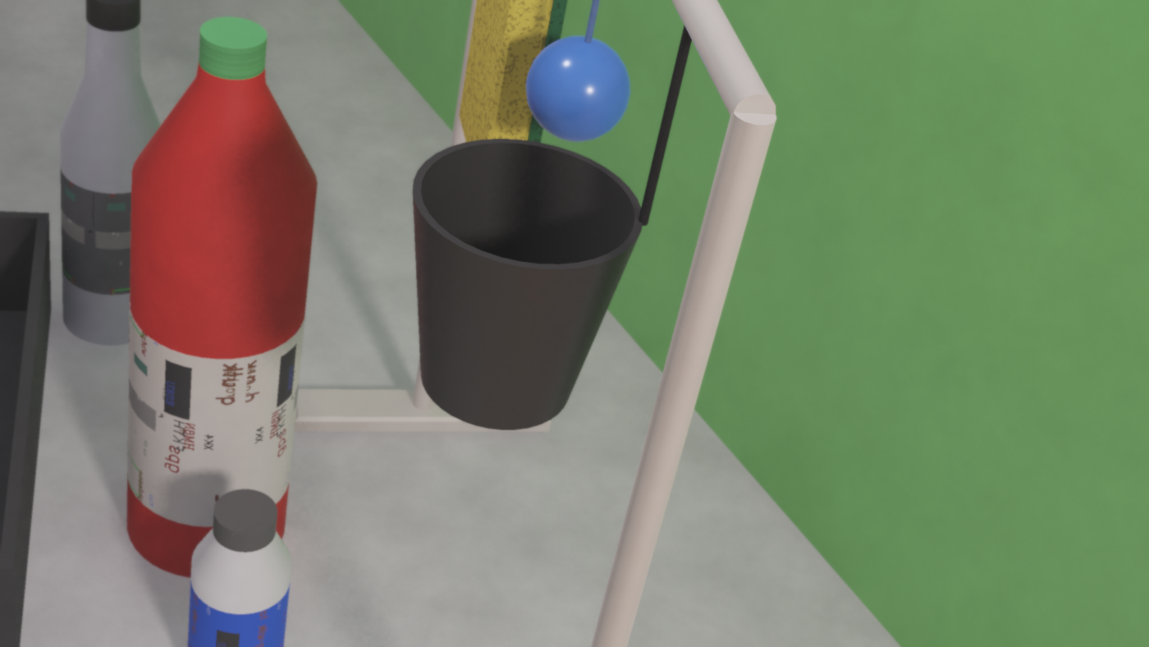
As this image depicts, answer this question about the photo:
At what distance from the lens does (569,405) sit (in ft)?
3.520

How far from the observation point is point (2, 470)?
934 mm

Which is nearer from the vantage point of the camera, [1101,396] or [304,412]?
[1101,396]

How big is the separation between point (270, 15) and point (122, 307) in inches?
18.59

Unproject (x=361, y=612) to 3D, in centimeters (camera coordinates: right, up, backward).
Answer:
(-11.6, -15.8, -90.1)

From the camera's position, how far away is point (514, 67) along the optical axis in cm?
71.6

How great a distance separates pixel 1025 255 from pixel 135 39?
0.506 meters

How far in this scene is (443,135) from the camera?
1313 millimetres

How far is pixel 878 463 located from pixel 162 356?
0.402 metres

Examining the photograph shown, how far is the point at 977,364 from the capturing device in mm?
854

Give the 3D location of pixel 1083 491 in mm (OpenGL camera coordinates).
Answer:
(249, -82, -806)

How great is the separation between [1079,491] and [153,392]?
46.3 centimetres

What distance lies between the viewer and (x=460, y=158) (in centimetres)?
60.8

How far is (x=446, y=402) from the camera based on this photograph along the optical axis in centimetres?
61.2

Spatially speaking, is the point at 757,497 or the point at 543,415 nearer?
the point at 543,415

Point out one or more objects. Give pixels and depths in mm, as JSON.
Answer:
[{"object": "bottle", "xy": [240, 576], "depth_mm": 788}]

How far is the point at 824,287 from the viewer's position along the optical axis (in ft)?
3.118

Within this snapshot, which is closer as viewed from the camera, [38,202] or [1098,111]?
[1098,111]
